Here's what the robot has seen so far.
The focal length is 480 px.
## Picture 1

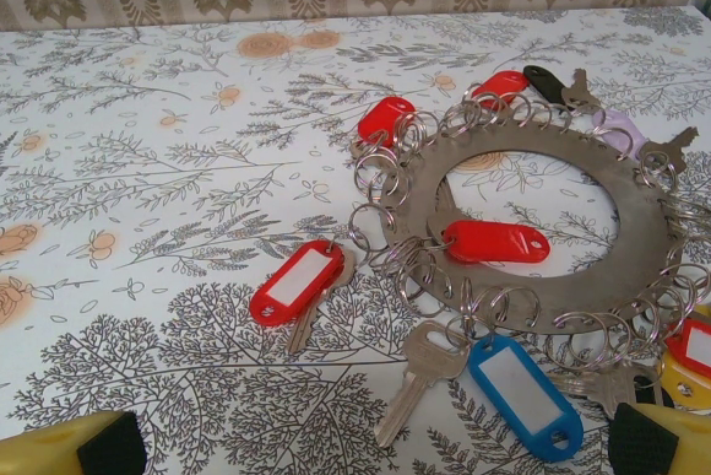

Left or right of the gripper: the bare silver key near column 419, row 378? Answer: right
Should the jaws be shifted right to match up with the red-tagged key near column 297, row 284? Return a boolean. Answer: false
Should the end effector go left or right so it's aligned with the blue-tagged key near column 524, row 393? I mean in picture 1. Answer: right
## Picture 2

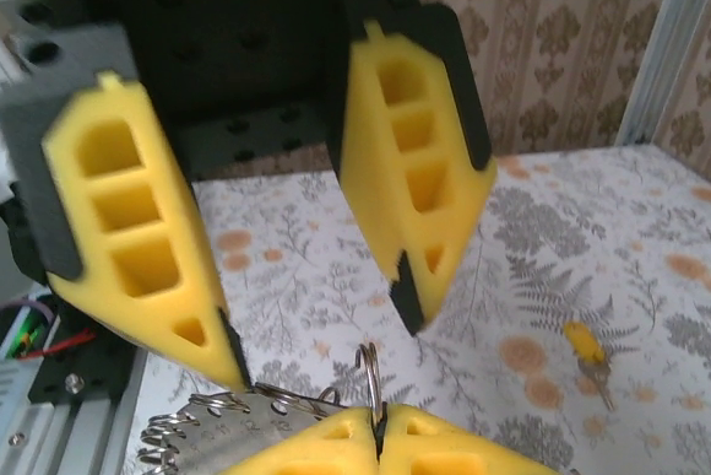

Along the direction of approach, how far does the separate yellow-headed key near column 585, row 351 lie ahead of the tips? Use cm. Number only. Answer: 26.4
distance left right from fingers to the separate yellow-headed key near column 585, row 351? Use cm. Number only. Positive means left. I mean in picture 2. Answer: -18.6
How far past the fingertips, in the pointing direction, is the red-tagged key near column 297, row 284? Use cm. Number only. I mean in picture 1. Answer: 10.9
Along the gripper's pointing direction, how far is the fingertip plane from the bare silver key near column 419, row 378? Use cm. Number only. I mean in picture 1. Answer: 7.2
